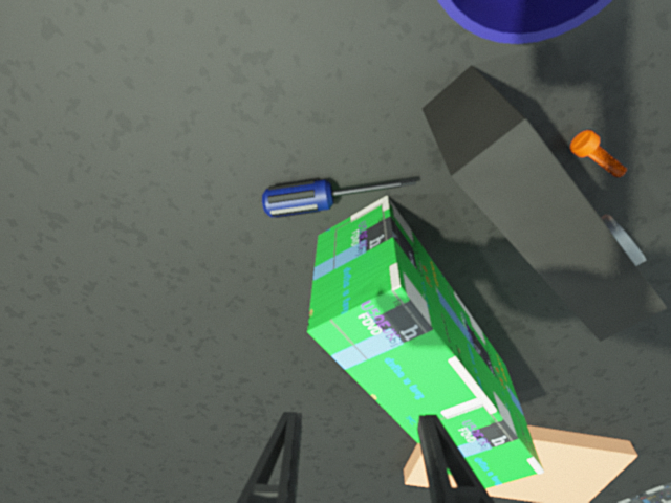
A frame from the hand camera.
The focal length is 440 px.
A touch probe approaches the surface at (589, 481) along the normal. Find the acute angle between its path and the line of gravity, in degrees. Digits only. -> 0
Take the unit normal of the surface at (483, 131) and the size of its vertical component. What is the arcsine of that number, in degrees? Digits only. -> 0
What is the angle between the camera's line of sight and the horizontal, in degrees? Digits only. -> 55
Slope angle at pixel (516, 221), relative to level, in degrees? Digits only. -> 0
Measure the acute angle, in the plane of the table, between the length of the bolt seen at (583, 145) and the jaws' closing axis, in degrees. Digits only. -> 32
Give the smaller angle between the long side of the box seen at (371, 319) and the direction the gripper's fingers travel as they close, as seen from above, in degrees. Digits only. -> 54
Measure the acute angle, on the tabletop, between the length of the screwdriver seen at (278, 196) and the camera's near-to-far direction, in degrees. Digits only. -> 78
